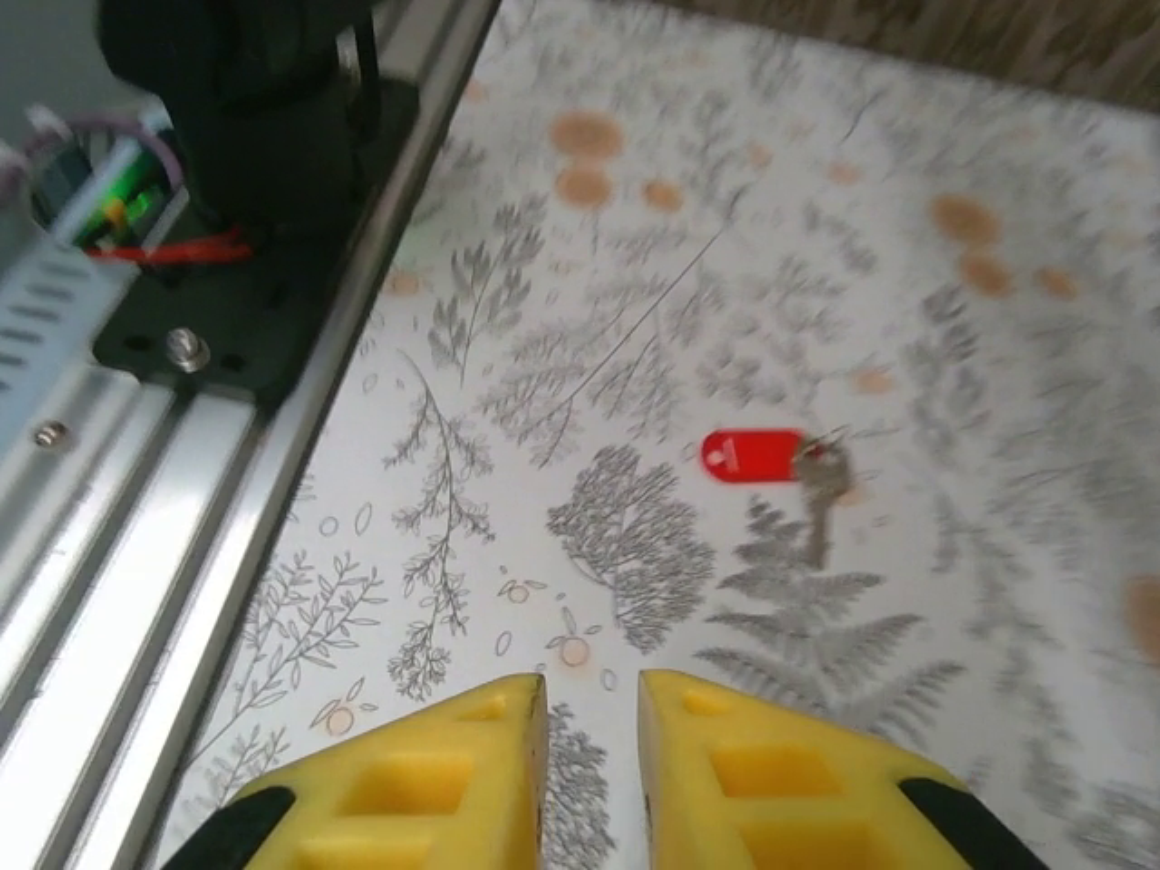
Q1. How long is the red-tagged key at (734,454) please?
A1. about 1.4in

Q2. So how far away from us is the silver key at (823,472) in this picture?
A2. about 10.7in

Q3. How far off is the red-tagged key at (734,454) from whoever took this picture?
A3. about 10.6in

